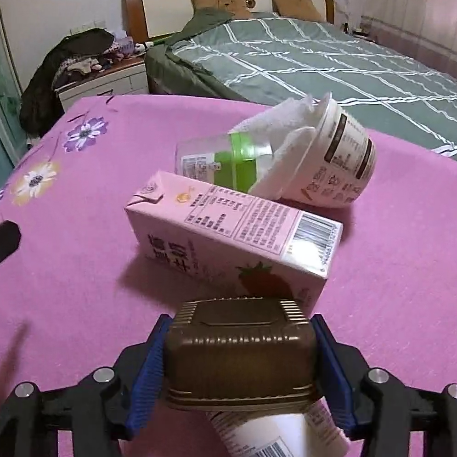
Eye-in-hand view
- With sorted(objs, key=lambda o: -o.x), would the pink flowered cloth near (x=59, y=317) appear before or after a detection at the image's centre column?
- after
- After a horizontal flip (left swapped with right), which half of the image would the part of the white paper bowl near (x=334, y=161) be in, left or right?
- left
- If the two were slid sideways, each keeping its distance from the camera, until they overlapped in the picture, which of the white paper cup near (x=279, y=451) or the white tissue near (x=279, y=125) would be partly hidden?
- the white tissue
